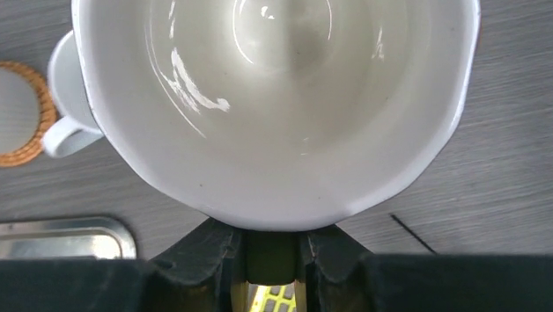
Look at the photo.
### the depth at point (x=254, y=137)?
113 mm.

### Which is closest to the camera between point (x=236, y=68) and point (x=79, y=233)?
Point (x=236, y=68).

### How much deeper does point (x=432, y=182) sit in the image than point (x=211, y=267)?
313 mm.

